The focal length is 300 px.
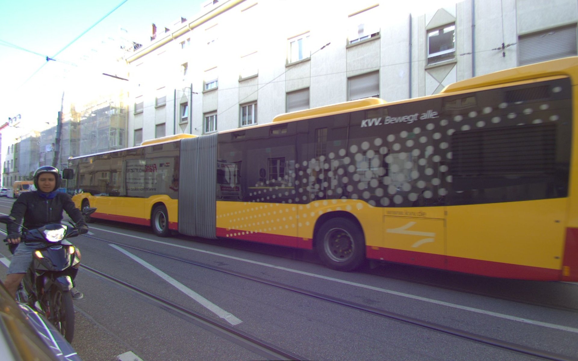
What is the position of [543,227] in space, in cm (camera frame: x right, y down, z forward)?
(314, 56, 363)

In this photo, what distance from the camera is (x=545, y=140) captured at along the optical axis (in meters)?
3.75

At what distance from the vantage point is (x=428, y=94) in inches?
180

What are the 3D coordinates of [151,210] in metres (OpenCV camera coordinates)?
(-4.07, 0.91, 9.18)

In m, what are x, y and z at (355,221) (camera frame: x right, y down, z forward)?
(1.20, 0.69, 5.07)

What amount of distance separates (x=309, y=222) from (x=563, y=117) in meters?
3.84

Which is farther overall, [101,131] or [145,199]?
[101,131]

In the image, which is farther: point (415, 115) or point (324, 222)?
point (324, 222)

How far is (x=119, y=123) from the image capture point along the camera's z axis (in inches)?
1235

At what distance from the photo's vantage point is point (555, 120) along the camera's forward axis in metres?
3.70

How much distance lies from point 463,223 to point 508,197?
0.62 m

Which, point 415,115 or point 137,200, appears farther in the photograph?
point 137,200

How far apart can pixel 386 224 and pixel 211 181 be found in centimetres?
440

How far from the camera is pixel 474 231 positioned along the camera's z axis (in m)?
4.04

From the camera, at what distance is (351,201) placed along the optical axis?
17.0 feet

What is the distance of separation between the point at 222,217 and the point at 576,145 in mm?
6341

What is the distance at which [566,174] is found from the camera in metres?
3.58

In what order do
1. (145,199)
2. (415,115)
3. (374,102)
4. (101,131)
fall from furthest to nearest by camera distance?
1. (101,131)
2. (145,199)
3. (374,102)
4. (415,115)

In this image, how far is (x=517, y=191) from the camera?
3.80m

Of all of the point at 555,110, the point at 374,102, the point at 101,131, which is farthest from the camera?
the point at 101,131

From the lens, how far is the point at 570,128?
3.59 meters

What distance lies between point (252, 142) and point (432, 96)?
3.58 meters

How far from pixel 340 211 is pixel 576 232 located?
299 cm
